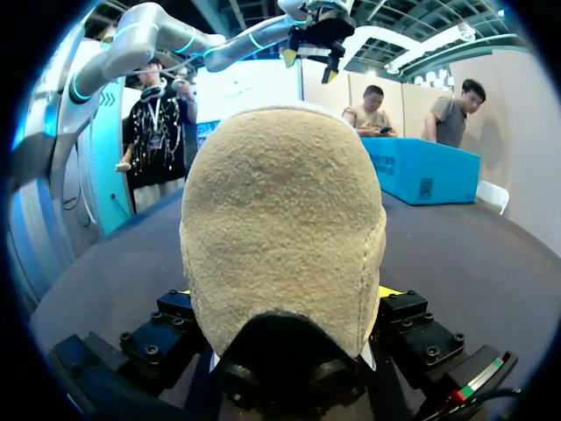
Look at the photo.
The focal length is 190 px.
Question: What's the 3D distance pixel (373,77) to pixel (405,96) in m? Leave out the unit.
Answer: 0.54

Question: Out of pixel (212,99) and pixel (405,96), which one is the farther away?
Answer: pixel (405,96)

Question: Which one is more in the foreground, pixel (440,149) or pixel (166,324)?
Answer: pixel (166,324)

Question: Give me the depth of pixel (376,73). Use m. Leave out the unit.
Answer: 2.38

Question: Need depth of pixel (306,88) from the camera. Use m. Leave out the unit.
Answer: 1.58

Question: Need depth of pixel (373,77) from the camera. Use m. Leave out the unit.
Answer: 1.71

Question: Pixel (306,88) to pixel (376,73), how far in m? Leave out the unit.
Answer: 2.07

